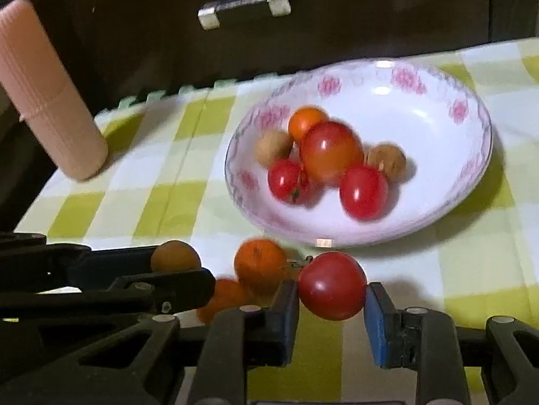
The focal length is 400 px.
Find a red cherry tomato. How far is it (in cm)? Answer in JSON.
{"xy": [331, 284], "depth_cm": 14.0}
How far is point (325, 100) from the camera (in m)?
0.326
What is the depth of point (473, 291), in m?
0.208
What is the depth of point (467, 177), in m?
0.223
